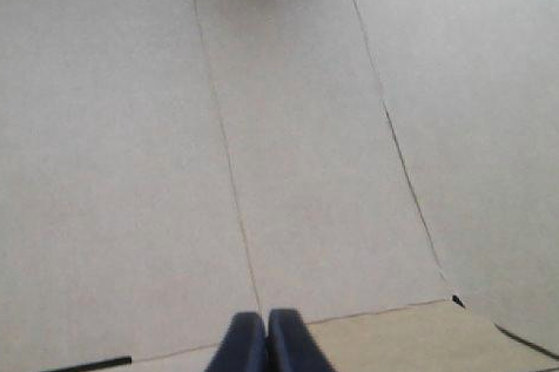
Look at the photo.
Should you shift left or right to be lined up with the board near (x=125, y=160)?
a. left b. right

a

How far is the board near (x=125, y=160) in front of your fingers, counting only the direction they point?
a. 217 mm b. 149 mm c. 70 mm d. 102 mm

a

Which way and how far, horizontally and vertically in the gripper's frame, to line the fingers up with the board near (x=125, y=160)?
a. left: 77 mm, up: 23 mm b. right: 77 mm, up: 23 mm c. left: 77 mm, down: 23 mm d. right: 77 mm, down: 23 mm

c

